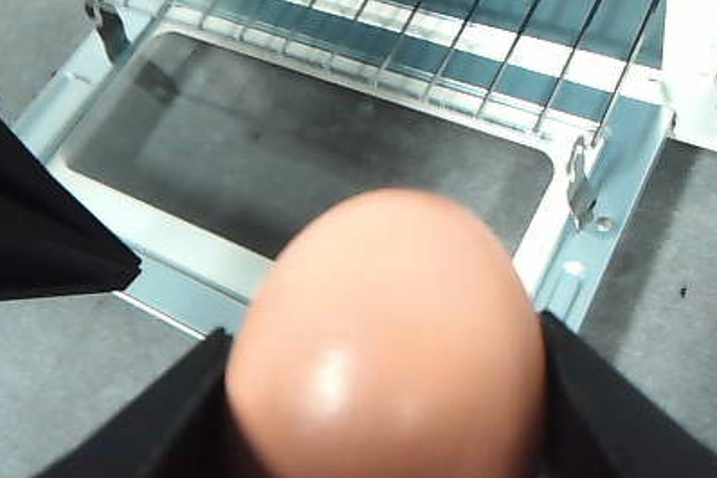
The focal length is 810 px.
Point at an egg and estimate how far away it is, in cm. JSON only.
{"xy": [386, 377], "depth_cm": 9.3}
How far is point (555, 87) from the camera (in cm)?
34.6
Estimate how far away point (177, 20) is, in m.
0.475
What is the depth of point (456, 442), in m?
0.093
